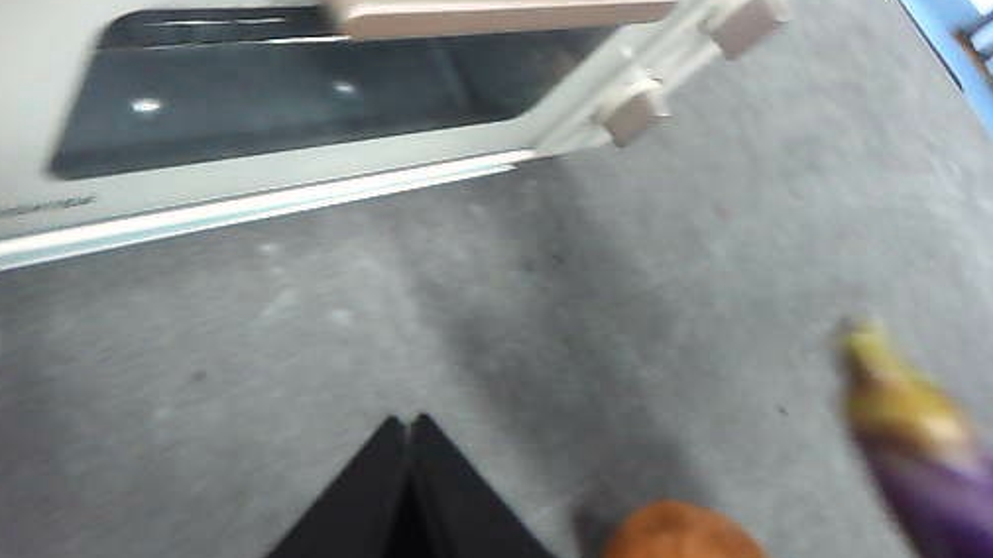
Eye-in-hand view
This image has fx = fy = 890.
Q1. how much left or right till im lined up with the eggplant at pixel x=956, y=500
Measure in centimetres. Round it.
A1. Right 16 cm

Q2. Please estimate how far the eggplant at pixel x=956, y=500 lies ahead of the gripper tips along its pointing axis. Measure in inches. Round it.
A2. 4 in

